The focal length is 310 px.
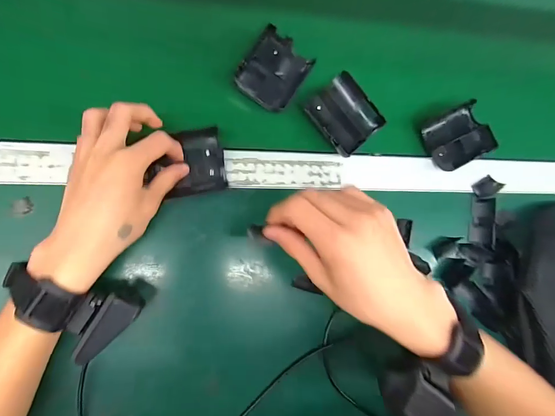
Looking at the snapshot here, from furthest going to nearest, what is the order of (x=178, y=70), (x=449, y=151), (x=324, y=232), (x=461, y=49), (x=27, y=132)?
(x=461, y=49)
(x=178, y=70)
(x=449, y=151)
(x=27, y=132)
(x=324, y=232)

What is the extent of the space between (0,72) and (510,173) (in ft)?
2.444

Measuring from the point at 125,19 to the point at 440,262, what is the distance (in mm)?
517

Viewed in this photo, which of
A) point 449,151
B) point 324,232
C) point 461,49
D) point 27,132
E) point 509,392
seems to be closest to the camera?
point 324,232

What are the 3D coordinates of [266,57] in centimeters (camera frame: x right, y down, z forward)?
(-1.4, -17.2, 35.9)

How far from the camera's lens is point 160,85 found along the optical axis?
467 millimetres

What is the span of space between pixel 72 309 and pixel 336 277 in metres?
0.209

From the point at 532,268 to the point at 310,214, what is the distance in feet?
0.973

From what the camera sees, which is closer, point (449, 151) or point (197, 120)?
point (449, 151)

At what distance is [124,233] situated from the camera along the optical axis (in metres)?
0.244

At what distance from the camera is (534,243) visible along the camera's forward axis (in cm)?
39.5

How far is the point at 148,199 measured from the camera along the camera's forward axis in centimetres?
26.6

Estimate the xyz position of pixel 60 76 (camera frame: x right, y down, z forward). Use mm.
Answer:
(-268, -163, 358)

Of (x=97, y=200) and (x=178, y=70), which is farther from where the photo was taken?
(x=178, y=70)

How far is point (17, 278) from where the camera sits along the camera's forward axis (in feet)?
0.729

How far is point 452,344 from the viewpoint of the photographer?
258mm

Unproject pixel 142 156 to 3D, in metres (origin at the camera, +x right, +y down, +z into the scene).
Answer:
(-0.115, -0.043, 0.252)

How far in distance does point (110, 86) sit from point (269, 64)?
0.232 m

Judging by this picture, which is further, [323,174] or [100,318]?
[323,174]

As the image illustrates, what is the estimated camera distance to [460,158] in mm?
403

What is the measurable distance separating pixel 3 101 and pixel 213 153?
0.232m

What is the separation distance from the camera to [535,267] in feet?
1.246

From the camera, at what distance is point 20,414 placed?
0.766ft
